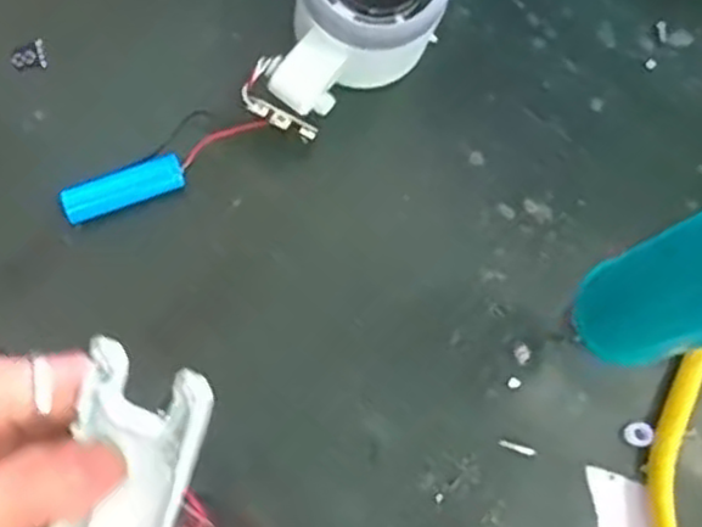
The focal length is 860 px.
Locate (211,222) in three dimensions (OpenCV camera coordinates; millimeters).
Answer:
(-59, -17, 355)

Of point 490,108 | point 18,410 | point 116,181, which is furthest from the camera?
point 490,108

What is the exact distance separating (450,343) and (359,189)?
74 mm

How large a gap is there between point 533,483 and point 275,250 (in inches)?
5.35

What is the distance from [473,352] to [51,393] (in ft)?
0.555

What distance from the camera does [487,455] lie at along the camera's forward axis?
0.346 meters

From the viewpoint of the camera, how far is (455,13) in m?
0.389

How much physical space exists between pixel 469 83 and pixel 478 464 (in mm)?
162

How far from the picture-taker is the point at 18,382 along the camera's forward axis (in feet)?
0.877

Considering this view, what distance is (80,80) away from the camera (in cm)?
35.9

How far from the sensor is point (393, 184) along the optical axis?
36.8cm

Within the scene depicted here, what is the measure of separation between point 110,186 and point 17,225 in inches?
1.75

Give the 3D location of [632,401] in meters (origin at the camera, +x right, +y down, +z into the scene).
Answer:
(0.110, 0.054, 0.360)

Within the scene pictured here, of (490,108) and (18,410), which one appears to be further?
(490,108)

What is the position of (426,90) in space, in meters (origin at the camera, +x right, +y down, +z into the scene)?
(0.033, -0.076, 0.378)

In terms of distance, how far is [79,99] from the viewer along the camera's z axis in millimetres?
357

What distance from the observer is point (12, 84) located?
1.160 feet

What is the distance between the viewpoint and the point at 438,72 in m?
0.382

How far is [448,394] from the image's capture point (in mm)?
352

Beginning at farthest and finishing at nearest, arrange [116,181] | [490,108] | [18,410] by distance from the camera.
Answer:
1. [490,108]
2. [116,181]
3. [18,410]

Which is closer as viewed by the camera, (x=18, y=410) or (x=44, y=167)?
(x=18, y=410)

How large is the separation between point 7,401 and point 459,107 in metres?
0.224
